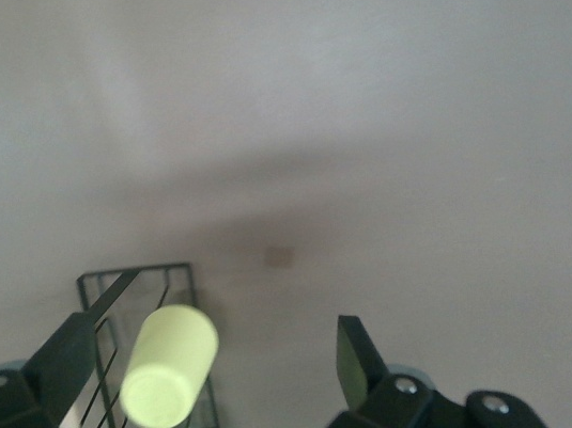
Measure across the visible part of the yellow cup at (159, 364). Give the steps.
Actual size ≈ 5.7 cm
Edge pixels: (131, 353), (205, 382)
Size in the image = √((205 − 131)² + (382 − 353)²) = 79 px
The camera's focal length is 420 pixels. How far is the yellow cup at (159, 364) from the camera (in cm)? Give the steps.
Distance from the camera = focal length × actual size ÷ size in the image = 420 × 5.7 ÷ 79 = 30.3 cm
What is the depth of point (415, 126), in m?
0.41
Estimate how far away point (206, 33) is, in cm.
41.6
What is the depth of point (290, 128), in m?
0.42
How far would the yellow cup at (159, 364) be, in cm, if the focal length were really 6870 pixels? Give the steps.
Distance from the camera = focal length × actual size ÷ size in the image = 6870 × 5.7 ÷ 79 = 495.7 cm
